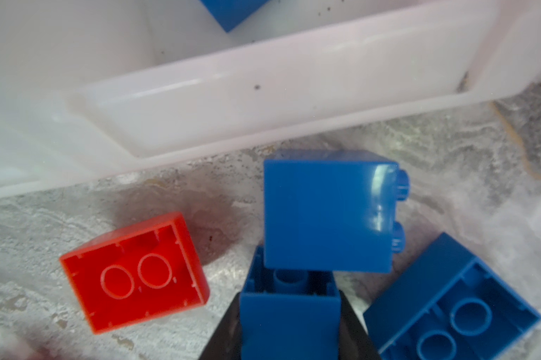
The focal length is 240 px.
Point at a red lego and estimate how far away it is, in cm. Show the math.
Pixel: (136, 276)
Edges: (76, 294), (197, 255)
Span in the image = sqrt((197 - 76)**2 + (294 - 255)**2) = 127 px
Actual span ~ 4.8 cm
Depth = focal length * actual span / span in the image = 240 * 4.8 / 127 = 9.1 cm
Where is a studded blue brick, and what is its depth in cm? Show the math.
Pixel: (333, 194)
Edges: (265, 208), (395, 212)
Span in the image = sqrt((395 - 265)**2 + (212 - 208)**2) = 130 px
Actual span ~ 3.7 cm
Depth = focal length * actual span / span in the image = 240 * 3.7 / 130 = 6.8 cm
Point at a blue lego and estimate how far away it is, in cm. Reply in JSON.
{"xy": [450, 315], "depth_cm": 8.2}
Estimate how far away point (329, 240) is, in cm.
7.0
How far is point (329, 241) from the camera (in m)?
0.070
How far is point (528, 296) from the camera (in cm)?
10.2
